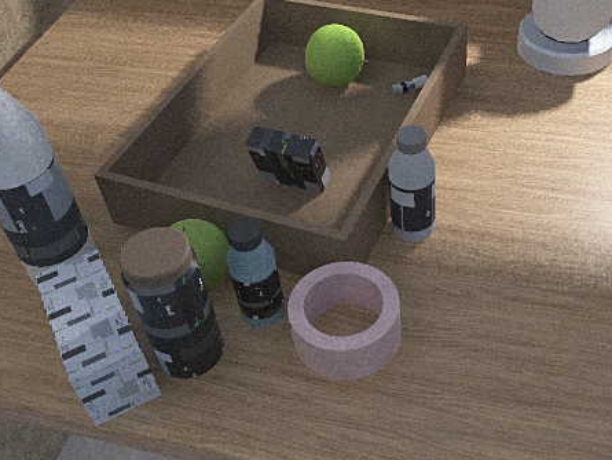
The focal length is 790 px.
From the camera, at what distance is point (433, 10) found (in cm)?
117.0

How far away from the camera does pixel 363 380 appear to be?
73.8cm

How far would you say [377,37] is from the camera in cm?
106.4

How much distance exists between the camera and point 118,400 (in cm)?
73.0

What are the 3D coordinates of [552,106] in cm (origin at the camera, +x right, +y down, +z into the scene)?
(31.3, -15.6, 98.4)

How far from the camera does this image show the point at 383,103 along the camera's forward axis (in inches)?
40.21

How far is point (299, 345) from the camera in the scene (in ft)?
2.431

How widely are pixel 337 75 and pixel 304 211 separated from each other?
0.214 m

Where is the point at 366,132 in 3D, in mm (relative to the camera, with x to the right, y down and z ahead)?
(76, -122, 984)

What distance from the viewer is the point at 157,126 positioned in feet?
3.089

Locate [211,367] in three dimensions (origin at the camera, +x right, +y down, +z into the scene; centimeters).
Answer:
(-9.0, 13.1, 75.9)

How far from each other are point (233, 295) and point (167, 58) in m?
0.473

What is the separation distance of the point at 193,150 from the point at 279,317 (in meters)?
0.298

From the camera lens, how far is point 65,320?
735 millimetres

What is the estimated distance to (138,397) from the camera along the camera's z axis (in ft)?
2.429
